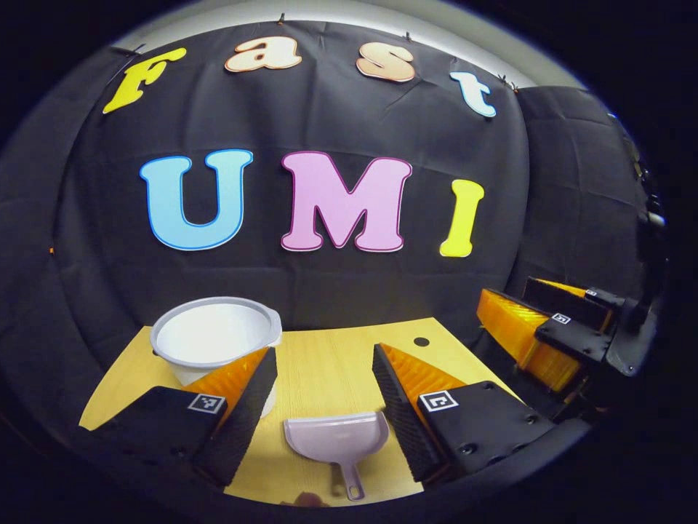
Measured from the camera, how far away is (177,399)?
0.055 metres

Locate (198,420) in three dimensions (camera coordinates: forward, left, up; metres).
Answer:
(0.047, 0.047, -0.060)

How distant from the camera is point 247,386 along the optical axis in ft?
0.270

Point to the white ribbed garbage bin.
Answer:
[215, 340]

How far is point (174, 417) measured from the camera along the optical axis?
4.4 cm

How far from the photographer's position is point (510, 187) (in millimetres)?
602

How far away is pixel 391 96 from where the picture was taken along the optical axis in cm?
43.6

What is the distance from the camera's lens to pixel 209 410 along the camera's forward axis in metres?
0.054

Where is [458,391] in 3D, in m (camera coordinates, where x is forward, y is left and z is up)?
(0.071, -0.045, -0.056)

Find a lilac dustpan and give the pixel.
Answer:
(337, 437)

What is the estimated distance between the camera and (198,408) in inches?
2.10

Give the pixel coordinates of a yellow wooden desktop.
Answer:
(321, 364)

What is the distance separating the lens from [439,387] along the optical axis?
84 mm
